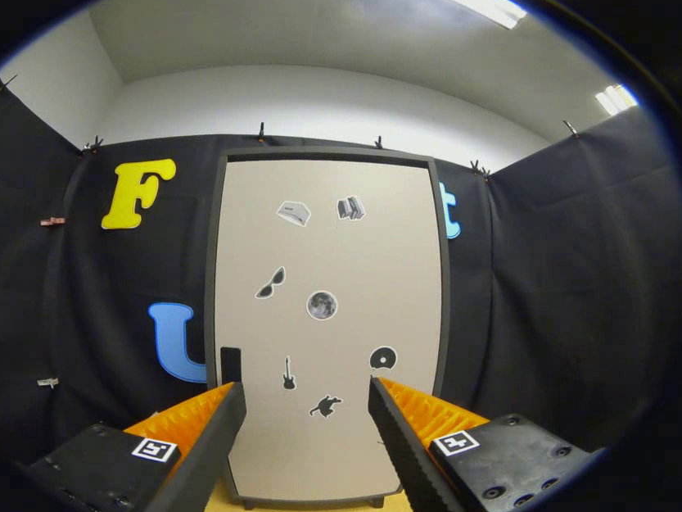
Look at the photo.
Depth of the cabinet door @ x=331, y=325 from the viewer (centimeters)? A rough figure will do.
35 centimeters.
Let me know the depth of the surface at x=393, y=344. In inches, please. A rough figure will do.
14 inches.
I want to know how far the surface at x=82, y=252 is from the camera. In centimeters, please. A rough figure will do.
58 centimeters.
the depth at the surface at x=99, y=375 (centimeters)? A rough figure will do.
51 centimeters.
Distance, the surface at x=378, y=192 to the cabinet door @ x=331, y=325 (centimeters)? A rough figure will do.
23 centimeters.
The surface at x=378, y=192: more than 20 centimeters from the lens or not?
Yes.
